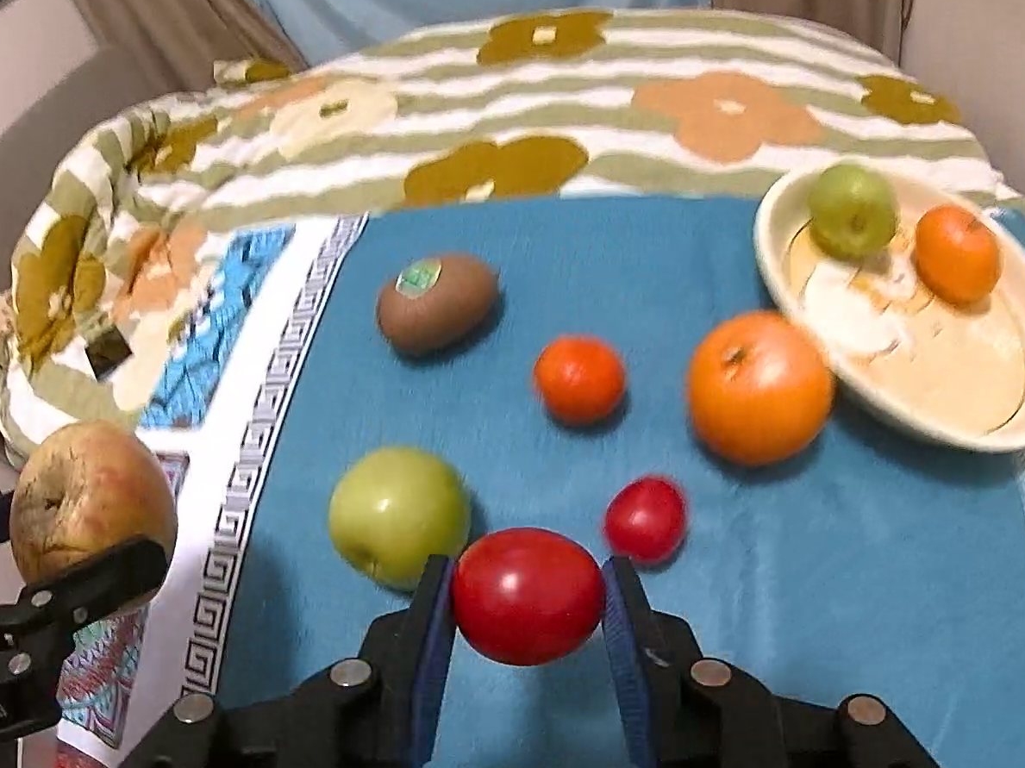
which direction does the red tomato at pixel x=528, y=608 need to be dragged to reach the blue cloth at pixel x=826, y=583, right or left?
right
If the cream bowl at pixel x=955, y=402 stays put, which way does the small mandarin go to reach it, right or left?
right
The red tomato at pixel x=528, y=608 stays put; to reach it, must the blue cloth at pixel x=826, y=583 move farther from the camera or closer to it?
closer
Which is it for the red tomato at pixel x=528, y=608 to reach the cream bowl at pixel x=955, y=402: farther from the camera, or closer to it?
farther
